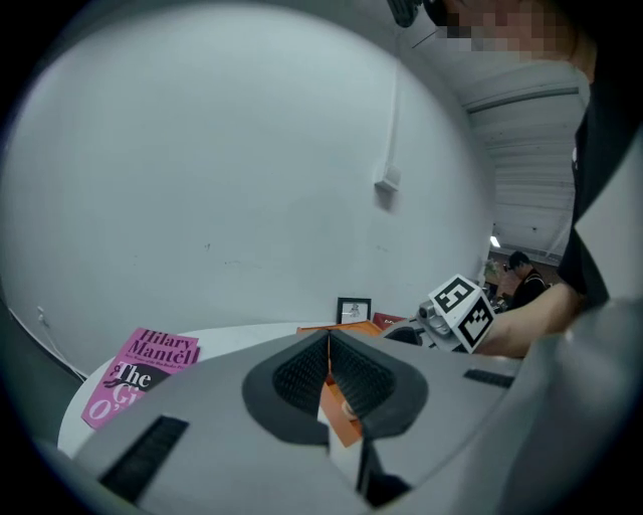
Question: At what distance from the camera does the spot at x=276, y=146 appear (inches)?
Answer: around 15 inches

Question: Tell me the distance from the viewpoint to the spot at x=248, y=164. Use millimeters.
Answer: around 358 millimeters

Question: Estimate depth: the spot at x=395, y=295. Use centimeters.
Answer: around 68 centimeters

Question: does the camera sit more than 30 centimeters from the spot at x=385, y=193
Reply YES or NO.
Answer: YES

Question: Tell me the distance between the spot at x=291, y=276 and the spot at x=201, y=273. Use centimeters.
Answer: around 27 centimeters

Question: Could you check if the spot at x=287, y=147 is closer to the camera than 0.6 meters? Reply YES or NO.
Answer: YES

